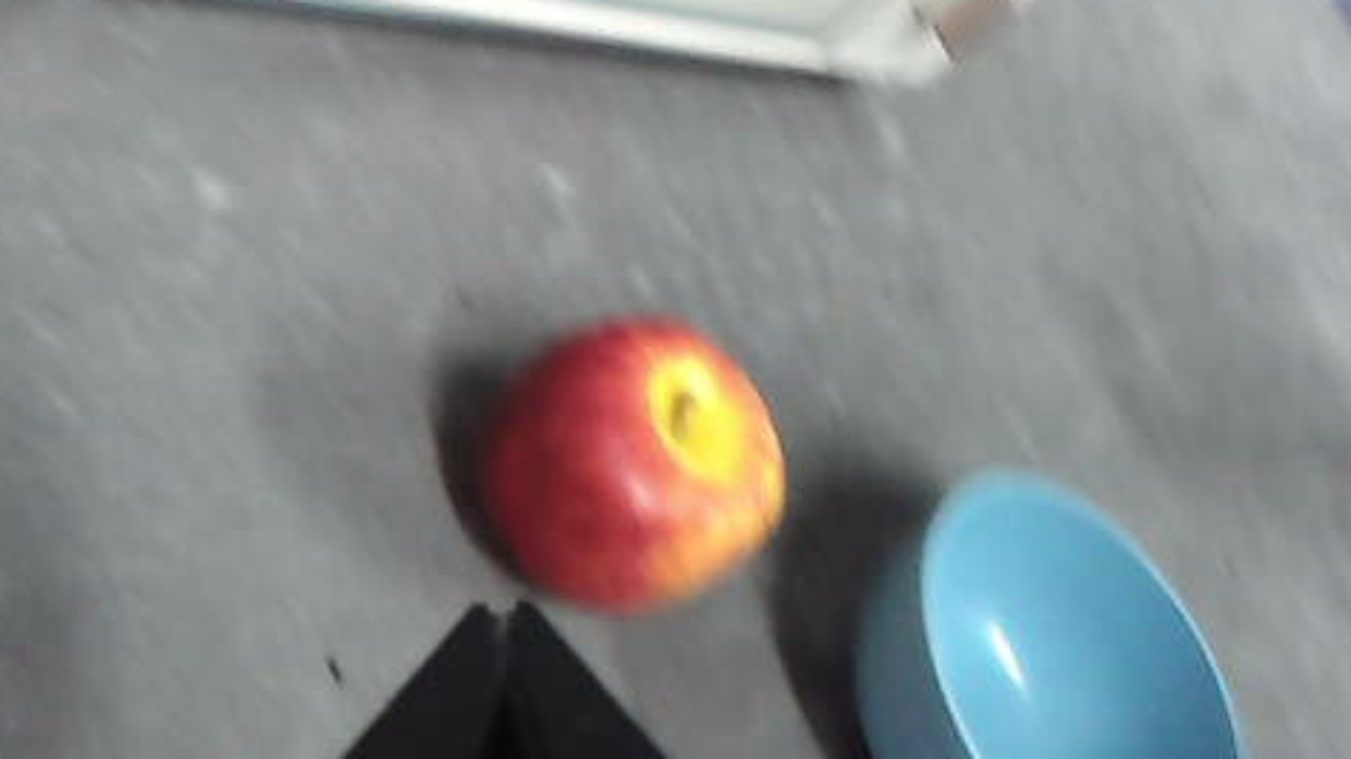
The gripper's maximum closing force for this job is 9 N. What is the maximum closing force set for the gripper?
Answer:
The maximum closing force is 9 N.
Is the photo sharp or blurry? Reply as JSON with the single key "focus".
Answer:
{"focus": "blurry"}
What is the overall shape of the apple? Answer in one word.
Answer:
Round
How wide is the apple at 633,462, so I know how far to open the claw?
Answer:
About 78 mm across.
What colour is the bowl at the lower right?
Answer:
Light blue
